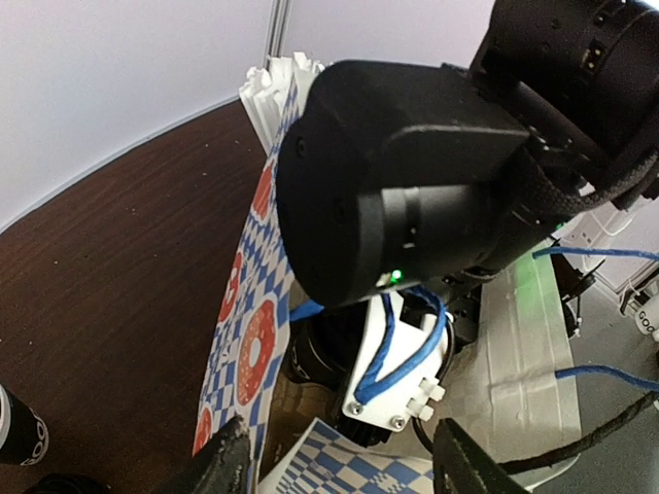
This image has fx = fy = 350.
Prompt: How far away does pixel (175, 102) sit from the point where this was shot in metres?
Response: It's roughly 0.604 meters from the lens.

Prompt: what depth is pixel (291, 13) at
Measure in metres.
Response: Somewhere near 0.677 meters.

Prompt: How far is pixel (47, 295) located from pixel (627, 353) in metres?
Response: Estimated: 0.993 meters.

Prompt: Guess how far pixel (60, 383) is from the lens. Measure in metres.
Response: It's 0.287 meters away.

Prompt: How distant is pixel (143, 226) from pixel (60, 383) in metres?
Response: Looks like 0.249 meters.

